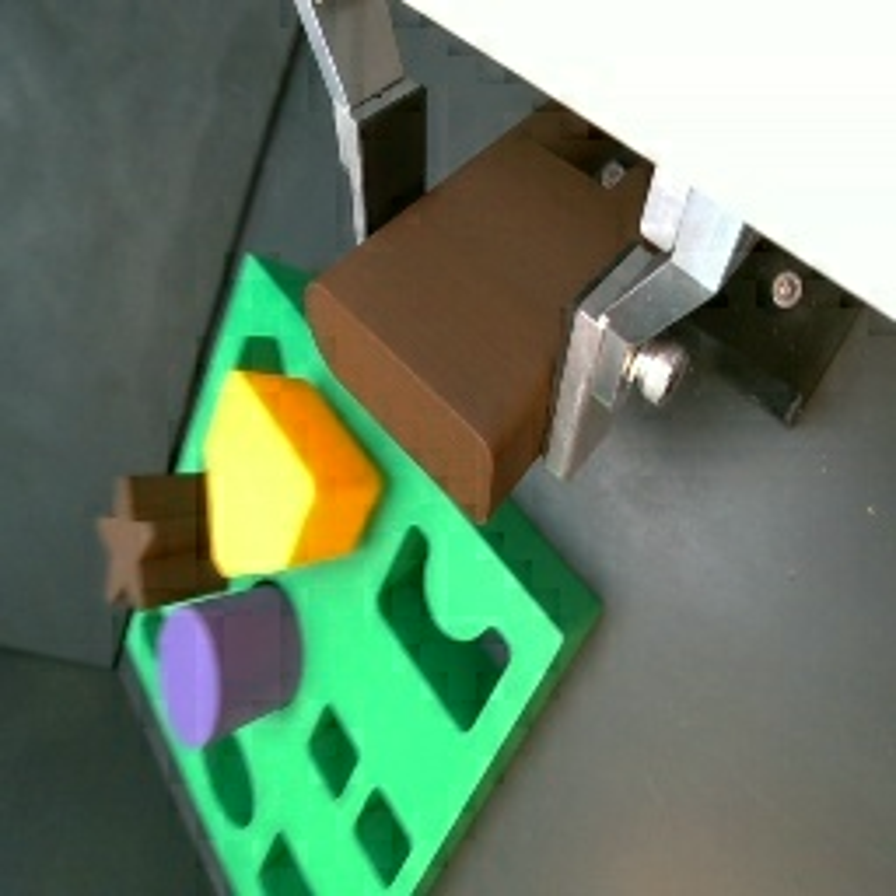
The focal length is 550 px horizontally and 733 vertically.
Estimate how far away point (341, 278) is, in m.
0.143
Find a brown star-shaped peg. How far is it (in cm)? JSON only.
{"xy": [155, 537], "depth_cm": 27.3}
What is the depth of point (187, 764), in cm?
34.0
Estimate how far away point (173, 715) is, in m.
0.259
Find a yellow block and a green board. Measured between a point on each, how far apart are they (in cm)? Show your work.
Yellow block: pixel (288, 484), depth ~ 21.2 cm
Green board: pixel (435, 649), depth ~ 25.6 cm
Difference in the image plane ~ 8.2 cm
Depth difference = 25.6 - 21.2 = 4.4 cm
Straight-line distance = sqrt(difference in the image plane**2 + depth difference**2) = sqrt(8.2**2 + 4.4**2) = 9.3 cm
